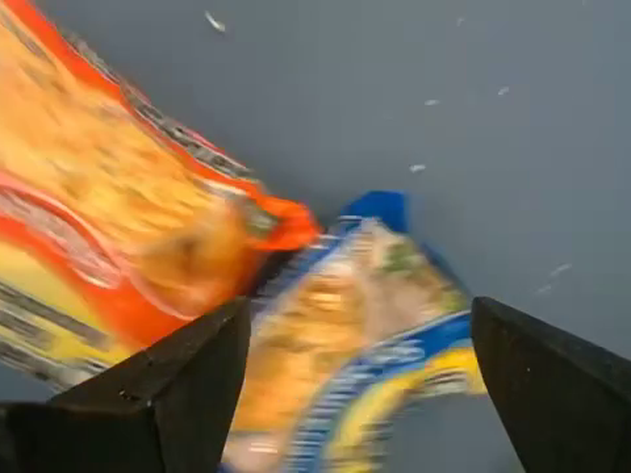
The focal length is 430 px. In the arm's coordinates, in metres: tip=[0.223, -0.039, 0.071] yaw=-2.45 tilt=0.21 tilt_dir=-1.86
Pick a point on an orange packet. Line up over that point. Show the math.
Orange packet: at (70, 197)
Spot straight below the gripper: (335, 273)
Error right in the picture: about -0.079 m
Error up in the picture: about 0.029 m
Picture right, in the arm's axes = (cos(yaw), sin(yaw)) = (cos(-2.45), sin(-2.45)) = (-0.770, -0.638)
Picture up, in the arm's axes = (-sin(yaw), cos(yaw)) = (0.638, -0.770)
Move = error right * picture right + error up * picture up = -0.079 * (-0.770, -0.638) + 0.029 * (0.638, -0.770) = (0.079, 0.028) m
Target = tip + move = (0.223, -0.039) + (0.079, 0.028) = (0.302, -0.011) m
Distance to move = sqrt(0.079^2 + 0.028^2) = 0.084 m
Lined up to begin with (within 0.02 m)? 0.084 >= 0.02, so no
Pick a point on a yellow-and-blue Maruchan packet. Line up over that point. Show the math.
Yellow-and-blue Maruchan packet: at (359, 302)
Spot straight below the gripper: (335, 273)
Error right in the picture: about 0.008 m
Error up in the picture: about -0.011 m
Picture right, in the arm's axes = (cos(yaw), sin(yaw)) = (cos(-2.45), sin(-2.45)) = (-0.770, -0.638)
Picture up, in the arm's axes = (-sin(yaw), cos(yaw)) = (0.638, -0.770)
Move = error right * picture right + error up * picture up = 0.008 * (-0.770, -0.638) + (-0.011) * (0.638, -0.770) = (-0.013, 0.003) m
Target = tip + move = (0.223, -0.039) + (-0.013, 0.003) = (0.210, -0.036) m
Distance to move = sqrt((-0.013)^2 + 0.003^2) = 0.013 m
Lined up to begin with (within 0.02 m)? 0.013 < 0.02, so yes
